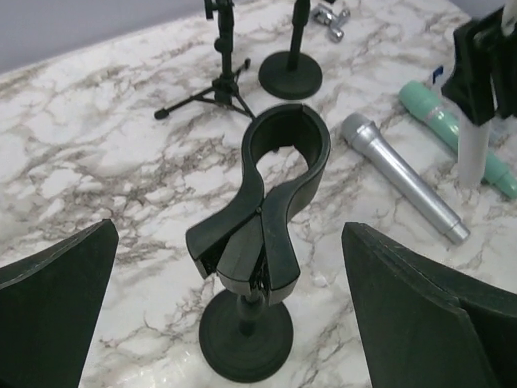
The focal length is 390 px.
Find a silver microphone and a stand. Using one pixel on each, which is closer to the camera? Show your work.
Silver microphone: at (360, 131), depth: about 56.8 cm
Stand: at (289, 73), depth: about 65.9 cm
Compare the depths: 56.8 < 65.9
Closer: silver microphone
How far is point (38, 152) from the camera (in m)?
0.576
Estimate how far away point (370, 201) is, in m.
0.557
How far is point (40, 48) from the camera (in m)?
0.663
